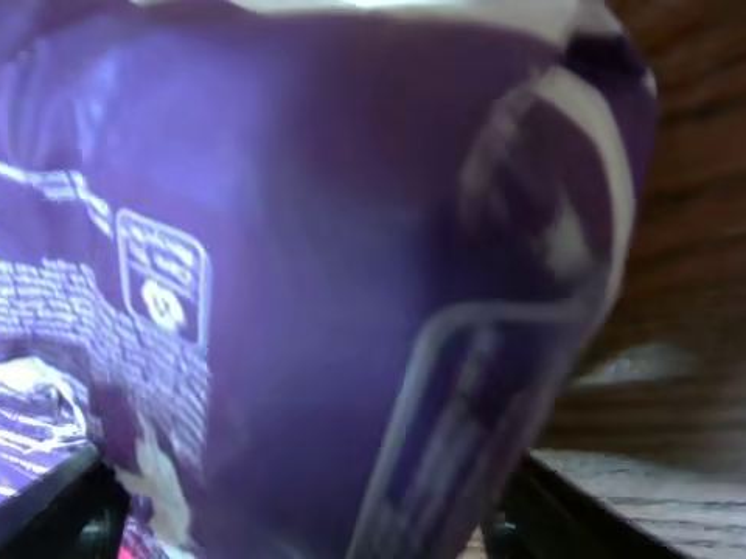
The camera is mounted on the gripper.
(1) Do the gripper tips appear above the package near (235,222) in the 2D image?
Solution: No.
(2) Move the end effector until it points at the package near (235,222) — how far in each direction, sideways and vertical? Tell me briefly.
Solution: Adjust 0.007 metres left and 0.053 metres up.
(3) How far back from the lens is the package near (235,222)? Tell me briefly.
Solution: It's roughly 0.055 metres from the lens.
